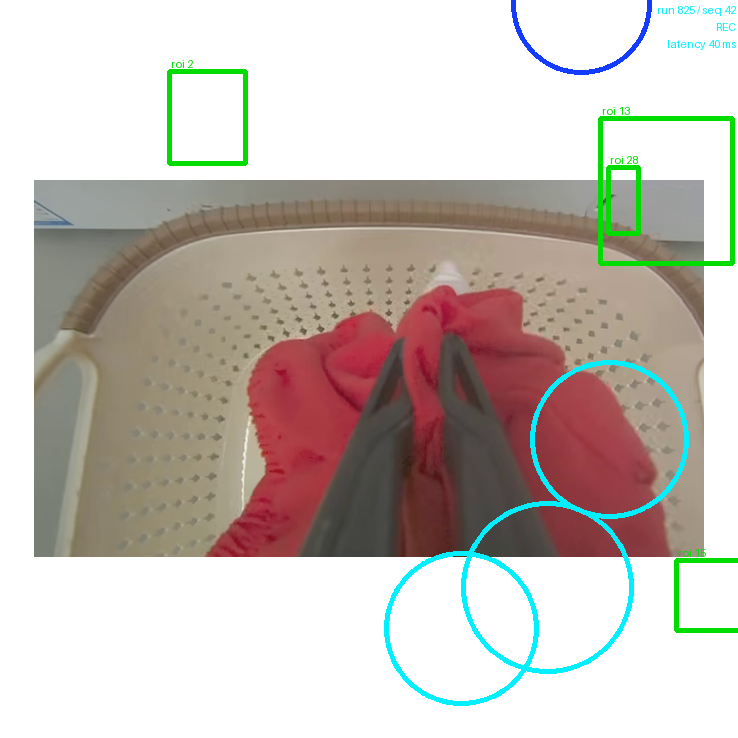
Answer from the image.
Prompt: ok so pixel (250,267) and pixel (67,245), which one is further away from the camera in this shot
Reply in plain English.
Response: Of the pair pixel (250,267) and pixel (67,245), the one farther out is pixel (67,245).

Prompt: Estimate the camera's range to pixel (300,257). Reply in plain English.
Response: The camera is separated from pixel (300,257) by 23.5 cm.

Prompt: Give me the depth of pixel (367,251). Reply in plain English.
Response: In camera coordinates, pixel (367,251) has a depth of 22.7 cm.

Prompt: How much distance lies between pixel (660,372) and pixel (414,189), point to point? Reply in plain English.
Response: The straight-line distance between pixel (660,372) and pixel (414,189) is 17.5 cm.

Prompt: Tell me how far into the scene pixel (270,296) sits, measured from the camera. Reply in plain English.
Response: Relative to the camera, pixel (270,296) sits at a depth of 27.0 cm.

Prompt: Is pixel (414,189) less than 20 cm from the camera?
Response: no

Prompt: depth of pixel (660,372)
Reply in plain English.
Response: The distance from the camera to pixel (660,372) comes out to 20.6 cm.

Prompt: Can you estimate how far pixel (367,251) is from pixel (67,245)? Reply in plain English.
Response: Going straight from pixel (67,245) to pixel (367,251) covers 27.1 cm.

